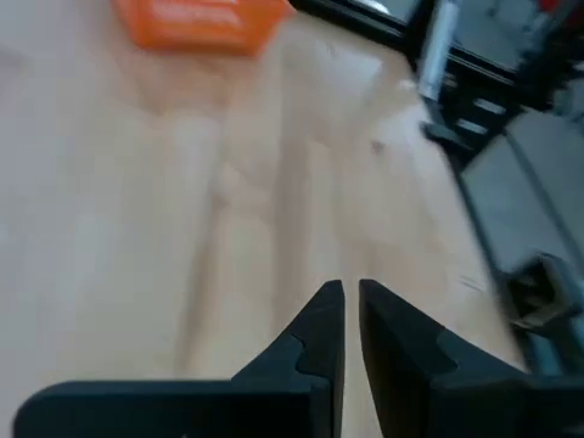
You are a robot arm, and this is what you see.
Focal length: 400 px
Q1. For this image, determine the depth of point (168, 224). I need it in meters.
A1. 0.243

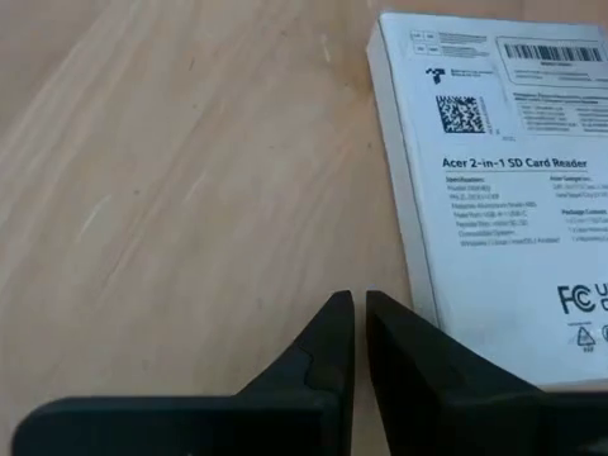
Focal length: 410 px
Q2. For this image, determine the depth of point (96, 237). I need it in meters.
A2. 0.101

